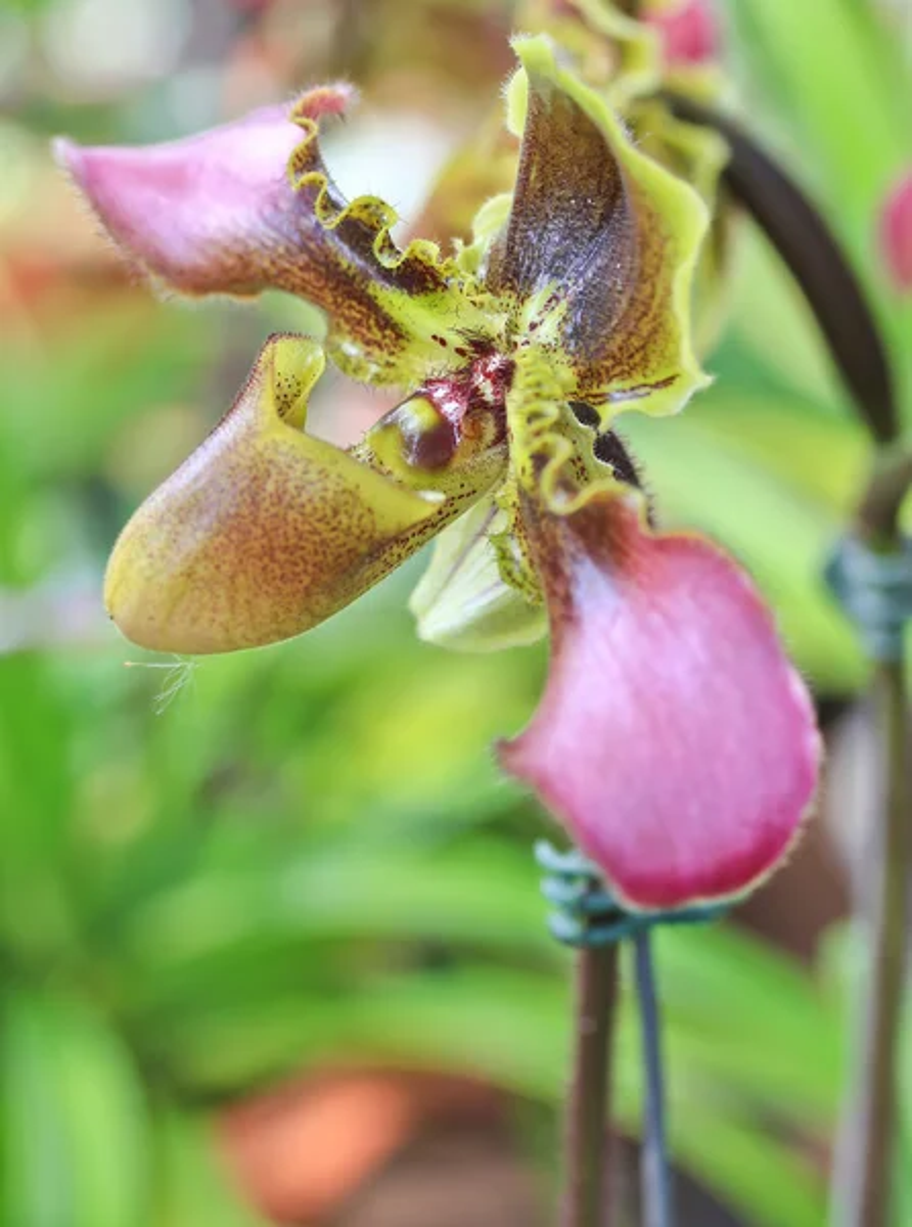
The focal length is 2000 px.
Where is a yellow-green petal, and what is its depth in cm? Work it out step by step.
Pixel: (598, 250)
Edges: (540, 37), (647, 410)
Size in pixels = sqrt((647 - 540)**2 + (410 - 37)**2) = 388 px
Actual size ~ 4.4 cm
Depth = focal length * actual size / size in pixels = 2000 * 4.4 / 388 = 22.7 cm
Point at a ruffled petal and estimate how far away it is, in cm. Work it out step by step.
Pixel: (281, 234)
Edges: (60, 140), (477, 324)
Size in pixels = sqrt((477 - 60)**2 + (324 - 140)**2) = 456 px
Actual size ~ 5.4 cm
Depth = focal length * actual size / size in pixels = 2000 * 5.4 / 456 = 23.7 cm
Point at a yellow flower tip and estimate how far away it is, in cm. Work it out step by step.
Pixel: (260, 524)
Edges: (129, 639), (338, 450)
Size in pixels = sqrt((338 - 129)**2 + (639 - 450)**2) = 282 px
Actual size ~ 3.0 cm
Depth = focal length * actual size / size in pixels = 2000 * 3.0 / 282 = 21.3 cm
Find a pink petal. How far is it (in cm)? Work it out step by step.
Pixel: (665, 710)
Edges: (600, 493), (718, 898)
Size in pixels = sqrt((718 - 600)**2 + (898 - 493)**2) = 422 px
Actual size ~ 4.1 cm
Depth = focal length * actual size / size in pixels = 2000 * 4.1 / 422 = 19.4 cm
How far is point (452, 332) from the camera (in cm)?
24.0
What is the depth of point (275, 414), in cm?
21.5
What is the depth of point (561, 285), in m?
0.233
